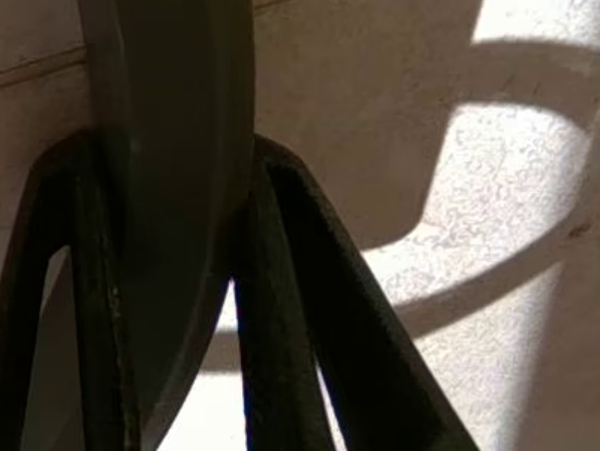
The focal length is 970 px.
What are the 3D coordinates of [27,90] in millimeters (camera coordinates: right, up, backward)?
(-37, 18, -125)

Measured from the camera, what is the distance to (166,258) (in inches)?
4.57

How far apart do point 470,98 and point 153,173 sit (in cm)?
6.7

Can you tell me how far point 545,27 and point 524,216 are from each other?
3.7 centimetres

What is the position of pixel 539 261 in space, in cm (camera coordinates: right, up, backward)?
(4.2, -0.7, -19.1)

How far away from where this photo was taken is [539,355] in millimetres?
209

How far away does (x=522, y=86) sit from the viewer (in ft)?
0.54

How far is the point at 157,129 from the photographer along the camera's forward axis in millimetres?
109

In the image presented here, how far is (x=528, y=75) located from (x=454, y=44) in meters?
0.02

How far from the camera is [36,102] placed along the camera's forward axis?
0.13 meters

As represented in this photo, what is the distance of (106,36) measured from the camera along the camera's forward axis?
0.11 m

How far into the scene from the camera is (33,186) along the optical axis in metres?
0.12

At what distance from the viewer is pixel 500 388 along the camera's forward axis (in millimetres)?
210

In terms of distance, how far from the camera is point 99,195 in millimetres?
115

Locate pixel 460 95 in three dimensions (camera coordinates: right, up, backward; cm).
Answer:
(2.4, 2.1, -15.9)
